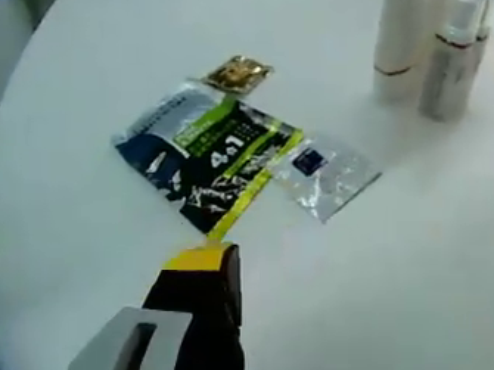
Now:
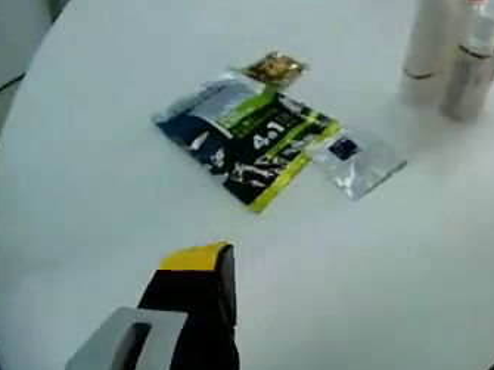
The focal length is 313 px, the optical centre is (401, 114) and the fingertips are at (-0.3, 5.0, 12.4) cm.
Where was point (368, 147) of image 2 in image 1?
[336, 158]
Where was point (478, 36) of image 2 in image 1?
[456, 23]
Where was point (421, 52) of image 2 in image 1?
[391, 45]
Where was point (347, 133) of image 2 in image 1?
[312, 143]
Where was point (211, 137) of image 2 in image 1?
[168, 158]
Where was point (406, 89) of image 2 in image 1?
[379, 87]
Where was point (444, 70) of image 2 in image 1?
[421, 63]
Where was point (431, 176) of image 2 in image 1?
[410, 185]
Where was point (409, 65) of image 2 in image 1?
[379, 61]
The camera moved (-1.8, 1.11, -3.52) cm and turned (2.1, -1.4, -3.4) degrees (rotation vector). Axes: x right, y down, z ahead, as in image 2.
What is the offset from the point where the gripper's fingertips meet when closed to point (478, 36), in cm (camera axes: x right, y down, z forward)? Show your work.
In image 1: (456, 23)
Lens distortion: too large to triangulate
Depth by eye ≈ 27.5 cm
Right of the camera ≈ 7.1 cm
Down from the camera ≈ -7.2 cm
Offset = (right, down, depth) − fingertips = (7.1, -7.2, 27.5) − (-0.3, 5.0, 12.4) = (7.4, -12.2, 15.1) cm
Between the fingers? no
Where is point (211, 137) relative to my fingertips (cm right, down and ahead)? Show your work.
In image 1: (168, 158)
Lens distortion: too large to triangulate
Depth by eye ≈ 23.9 cm
Right of the camera ≈ -16.7 cm
Down from the camera ≈ 2.1 cm
Offset = (right, down, depth) − fingertips = (-16.7, 2.1, 23.9) − (-0.3, 5.0, 12.4) = (-16.4, -2.9, 11.5) cm
Between the fingers? no
